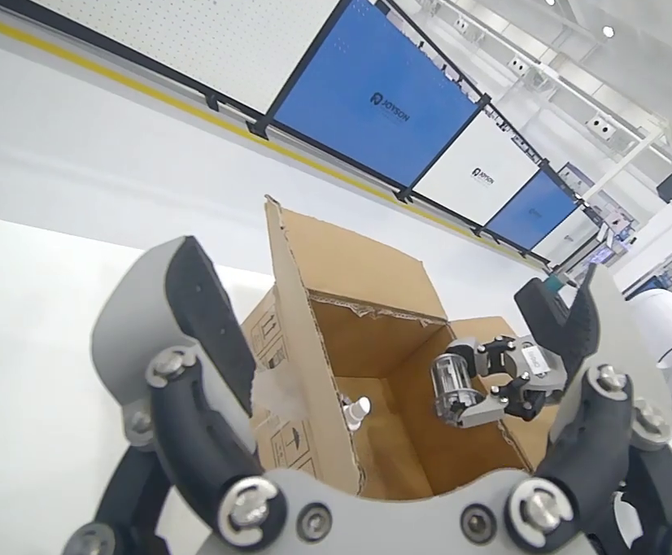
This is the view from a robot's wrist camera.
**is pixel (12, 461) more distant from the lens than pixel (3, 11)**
no

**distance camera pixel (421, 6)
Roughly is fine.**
6.0 metres

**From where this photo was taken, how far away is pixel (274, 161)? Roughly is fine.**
2.5 metres

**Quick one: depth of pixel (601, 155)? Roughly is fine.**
5.6 metres

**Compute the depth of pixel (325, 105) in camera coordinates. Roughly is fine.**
2.6 metres

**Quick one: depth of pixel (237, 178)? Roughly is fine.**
2.1 metres

